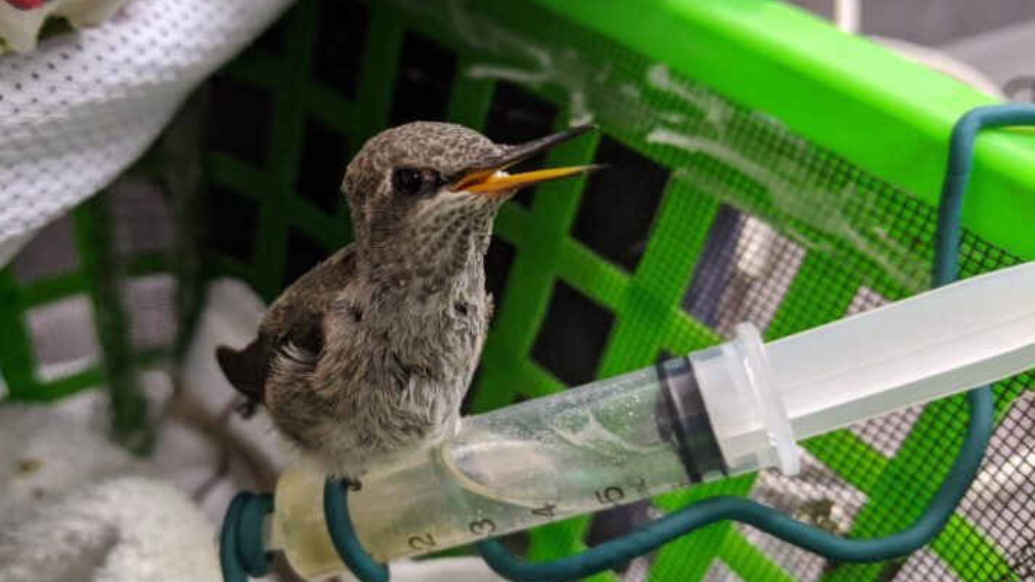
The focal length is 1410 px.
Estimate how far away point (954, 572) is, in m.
0.16
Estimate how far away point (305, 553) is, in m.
0.17
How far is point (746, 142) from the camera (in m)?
0.18
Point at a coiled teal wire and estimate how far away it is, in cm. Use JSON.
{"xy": [714, 505], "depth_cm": 15.8}
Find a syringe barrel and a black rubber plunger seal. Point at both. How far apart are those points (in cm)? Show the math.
Syringe barrel: at (514, 472), depth ≈ 15.8 cm
Black rubber plunger seal: at (688, 420), depth ≈ 14.8 cm
Gap in the image plane ≈ 1.9 cm
Depth gap = 15.8 - 14.8 = 1.0 cm
Total distance = √(gap in the image plane² + depth gap²) = √(1.9² + 1.0²) = 2.1 cm
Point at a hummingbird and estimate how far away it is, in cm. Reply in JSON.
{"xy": [391, 302], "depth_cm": 14.2}
